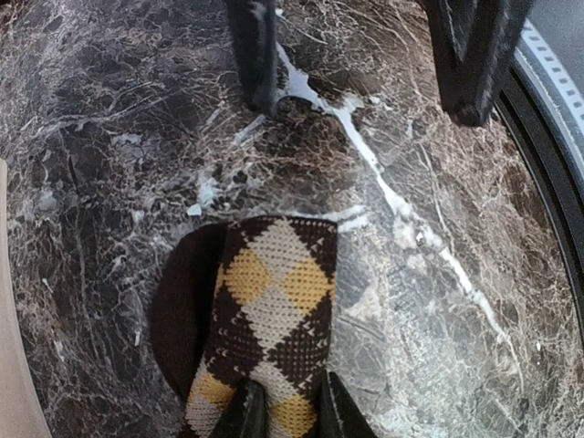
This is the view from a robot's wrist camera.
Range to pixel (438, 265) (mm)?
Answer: Roughly 125 mm from the viewpoint.
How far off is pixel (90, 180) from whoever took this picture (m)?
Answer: The depth is 0.122 m.
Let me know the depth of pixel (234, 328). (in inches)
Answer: Looks like 3.3 in.
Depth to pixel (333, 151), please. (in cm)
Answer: Maybe 13.3 cm.
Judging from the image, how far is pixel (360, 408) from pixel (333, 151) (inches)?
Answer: Close to 4.3 in.
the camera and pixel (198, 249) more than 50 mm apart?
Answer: Yes.
